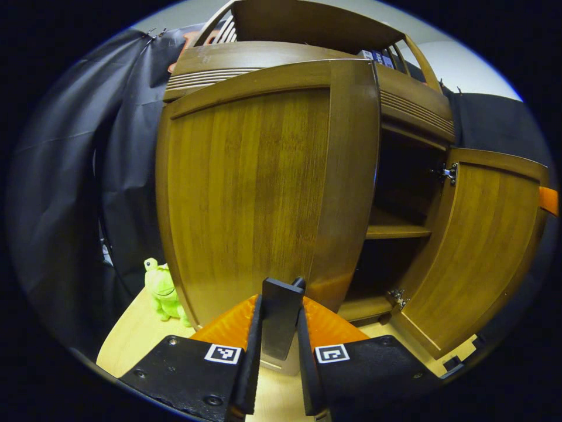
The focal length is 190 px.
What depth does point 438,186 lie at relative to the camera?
0.28 metres

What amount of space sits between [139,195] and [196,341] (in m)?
0.62

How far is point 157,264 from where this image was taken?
0.40 m

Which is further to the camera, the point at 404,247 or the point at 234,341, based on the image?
the point at 404,247

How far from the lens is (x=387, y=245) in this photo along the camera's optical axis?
0.48 meters

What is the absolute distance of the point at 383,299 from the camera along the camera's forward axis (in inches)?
16.43

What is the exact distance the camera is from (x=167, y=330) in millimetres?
339

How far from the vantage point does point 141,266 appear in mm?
543

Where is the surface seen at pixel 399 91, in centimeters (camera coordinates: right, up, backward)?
(19.8, 22.7, -20.2)

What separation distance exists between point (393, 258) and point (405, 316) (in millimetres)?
193

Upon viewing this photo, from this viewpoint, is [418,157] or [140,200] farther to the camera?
[140,200]

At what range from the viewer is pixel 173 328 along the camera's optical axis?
35.4 cm

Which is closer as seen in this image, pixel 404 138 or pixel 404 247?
pixel 404 138

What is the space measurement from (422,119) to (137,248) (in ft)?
2.90

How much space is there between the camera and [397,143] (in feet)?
1.08

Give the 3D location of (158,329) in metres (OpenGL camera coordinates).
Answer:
(-0.337, -0.370, -0.334)

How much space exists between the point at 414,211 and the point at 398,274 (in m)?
0.19
